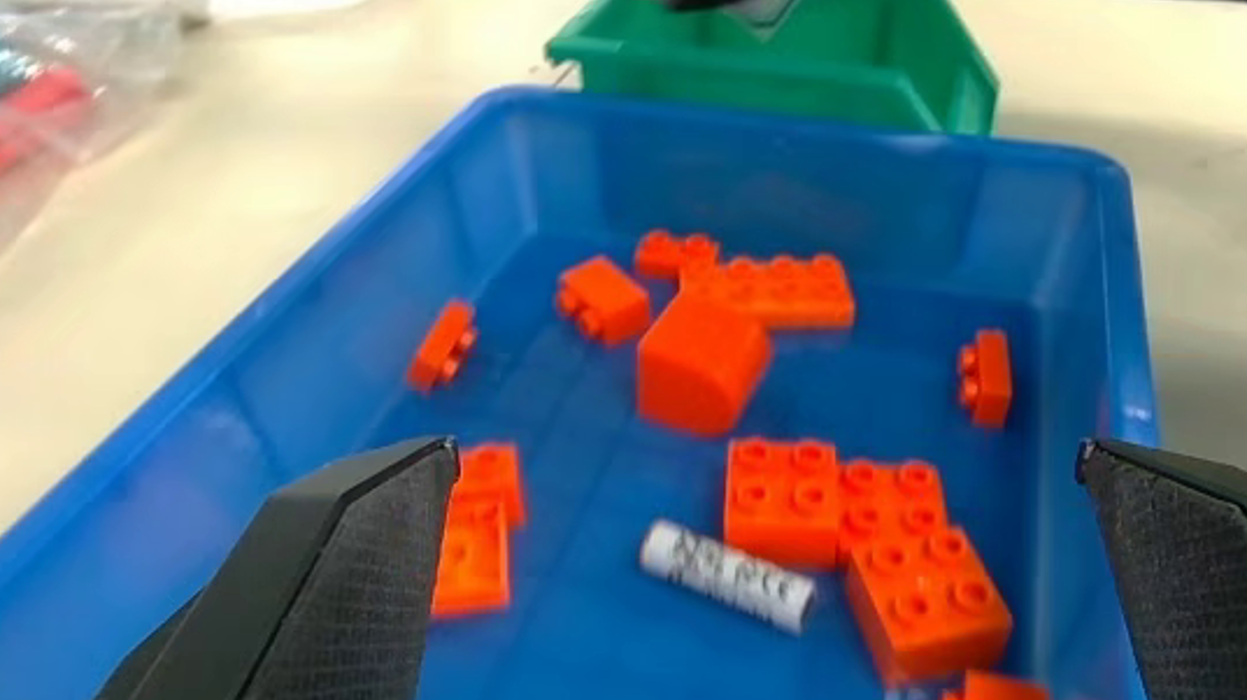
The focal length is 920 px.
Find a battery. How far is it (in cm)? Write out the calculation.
Pixel: (771, 594)
Opposite edges: (643, 542), (809, 609)
Apparent size = √((809 − 643)² + (609 − 542)²) = 179 px
Physical size ≈ 4.6 cm
Depth = focal length × physical size ÷ apparent size = 920 × 4.6 ÷ 179 = 23.6 cm
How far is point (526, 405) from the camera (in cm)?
29.3
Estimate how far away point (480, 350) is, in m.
0.314
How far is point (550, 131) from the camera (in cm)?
34.3
